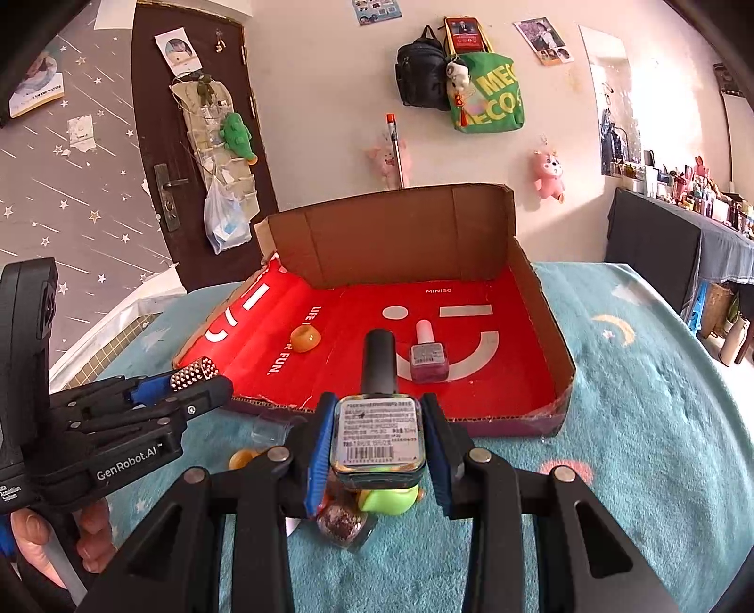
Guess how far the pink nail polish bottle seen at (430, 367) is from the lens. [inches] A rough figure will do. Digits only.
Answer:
10
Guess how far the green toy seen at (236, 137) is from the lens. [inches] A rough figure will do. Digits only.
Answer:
36
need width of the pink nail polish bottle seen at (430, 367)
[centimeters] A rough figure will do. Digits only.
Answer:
3
